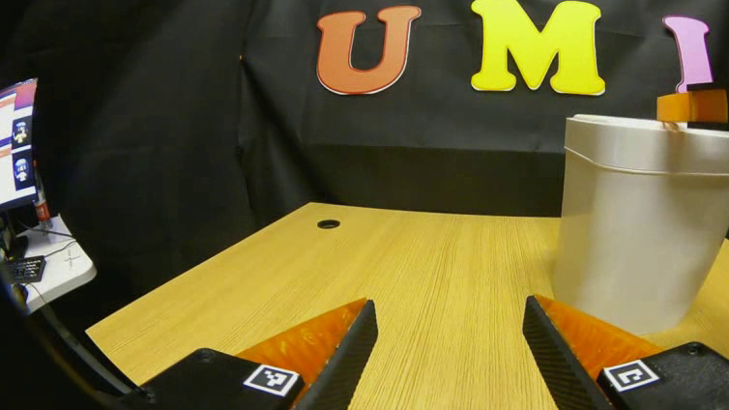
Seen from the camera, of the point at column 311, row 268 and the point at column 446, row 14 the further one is the point at column 446, row 14.
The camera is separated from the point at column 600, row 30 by 45.3 cm.
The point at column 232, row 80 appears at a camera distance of 73.2 cm.
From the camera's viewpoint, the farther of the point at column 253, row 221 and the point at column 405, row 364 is the point at column 253, row 221.
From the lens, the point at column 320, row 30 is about 69.5 cm away.
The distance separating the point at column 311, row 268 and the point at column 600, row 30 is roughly 84.2 cm.
